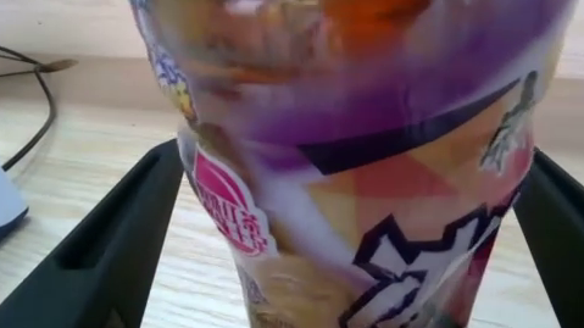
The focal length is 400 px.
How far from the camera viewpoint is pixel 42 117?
16.07 inches

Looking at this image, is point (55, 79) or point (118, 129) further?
point (55, 79)

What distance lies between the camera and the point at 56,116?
0.410m

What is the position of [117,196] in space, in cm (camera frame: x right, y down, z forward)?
(-4.1, 0.8, 9.5)

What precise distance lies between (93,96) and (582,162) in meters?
0.455

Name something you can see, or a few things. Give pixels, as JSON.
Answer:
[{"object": "bottle", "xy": [366, 129]}]

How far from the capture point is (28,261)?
243 millimetres

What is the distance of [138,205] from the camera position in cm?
9.5

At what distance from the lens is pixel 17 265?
24.2 cm

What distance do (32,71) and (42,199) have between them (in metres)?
0.310

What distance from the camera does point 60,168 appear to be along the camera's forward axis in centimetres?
32.7

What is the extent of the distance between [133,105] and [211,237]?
225mm

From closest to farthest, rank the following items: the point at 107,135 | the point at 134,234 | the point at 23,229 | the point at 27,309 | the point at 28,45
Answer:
1. the point at 27,309
2. the point at 134,234
3. the point at 23,229
4. the point at 107,135
5. the point at 28,45

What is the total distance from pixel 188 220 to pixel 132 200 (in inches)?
6.46

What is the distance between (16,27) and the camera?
0.580 metres

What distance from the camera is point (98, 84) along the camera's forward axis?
0.464 metres

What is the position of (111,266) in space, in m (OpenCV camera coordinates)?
(-0.035, 0.020, 0.079)

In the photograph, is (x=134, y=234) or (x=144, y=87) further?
(x=144, y=87)
